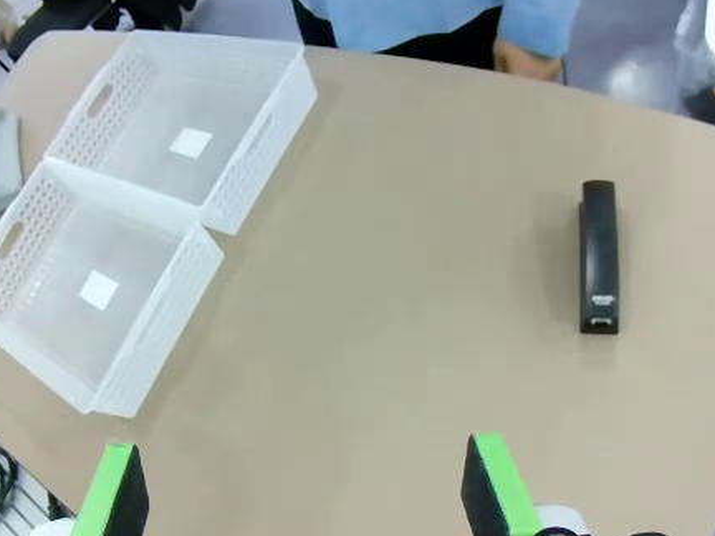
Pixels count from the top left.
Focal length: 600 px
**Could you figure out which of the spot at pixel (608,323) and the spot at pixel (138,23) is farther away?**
The spot at pixel (138,23) is farther.

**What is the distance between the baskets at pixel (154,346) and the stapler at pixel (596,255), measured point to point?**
I get 0.40 metres.

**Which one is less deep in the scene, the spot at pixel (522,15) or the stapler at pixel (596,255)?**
the stapler at pixel (596,255)

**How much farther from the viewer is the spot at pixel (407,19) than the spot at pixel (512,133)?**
Depth difference is 0.12 metres.

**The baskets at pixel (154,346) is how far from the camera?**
It's 0.54 metres away.

